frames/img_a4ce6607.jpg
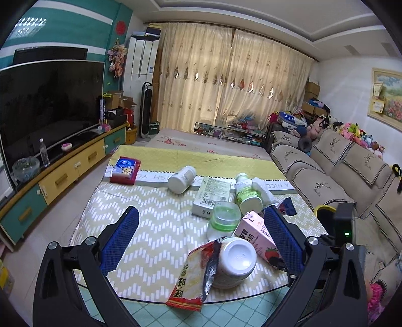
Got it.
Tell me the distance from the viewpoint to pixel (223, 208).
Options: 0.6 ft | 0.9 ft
0.9 ft
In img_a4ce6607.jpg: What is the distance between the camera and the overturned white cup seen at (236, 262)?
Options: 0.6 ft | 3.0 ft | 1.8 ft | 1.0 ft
0.6 ft
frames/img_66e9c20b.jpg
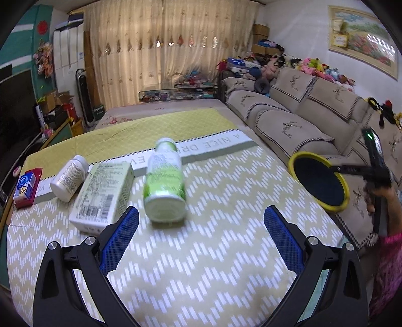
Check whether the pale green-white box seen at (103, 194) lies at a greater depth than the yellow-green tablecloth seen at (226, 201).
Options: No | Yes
No
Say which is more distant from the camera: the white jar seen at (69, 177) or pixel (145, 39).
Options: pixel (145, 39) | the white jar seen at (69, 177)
pixel (145, 39)
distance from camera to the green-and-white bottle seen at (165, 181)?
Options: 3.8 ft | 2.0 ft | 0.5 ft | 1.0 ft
0.5 ft
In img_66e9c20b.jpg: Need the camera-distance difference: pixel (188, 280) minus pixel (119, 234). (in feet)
0.2 ft
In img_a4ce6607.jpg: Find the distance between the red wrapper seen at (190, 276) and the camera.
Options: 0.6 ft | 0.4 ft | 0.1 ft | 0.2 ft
0.6 ft
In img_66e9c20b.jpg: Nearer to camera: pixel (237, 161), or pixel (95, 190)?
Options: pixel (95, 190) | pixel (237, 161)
pixel (95, 190)
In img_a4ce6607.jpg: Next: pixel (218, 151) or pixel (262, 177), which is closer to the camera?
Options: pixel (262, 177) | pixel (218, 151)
pixel (262, 177)
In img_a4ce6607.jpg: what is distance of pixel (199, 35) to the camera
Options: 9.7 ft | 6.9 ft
6.9 ft
